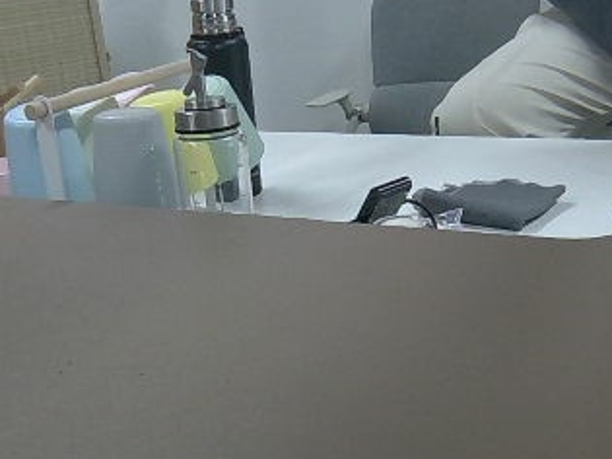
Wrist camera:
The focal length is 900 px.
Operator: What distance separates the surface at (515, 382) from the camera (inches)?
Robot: I'd estimate 15.1 in.
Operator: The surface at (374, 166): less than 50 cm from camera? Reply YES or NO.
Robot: NO
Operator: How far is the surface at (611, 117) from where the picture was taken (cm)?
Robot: About 138.6 cm.
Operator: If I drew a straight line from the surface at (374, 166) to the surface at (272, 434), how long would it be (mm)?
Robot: Somewhere around 839 mm.
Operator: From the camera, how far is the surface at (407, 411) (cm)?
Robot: 36.9 cm, roughly.
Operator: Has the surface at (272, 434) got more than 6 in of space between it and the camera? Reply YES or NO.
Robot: YES
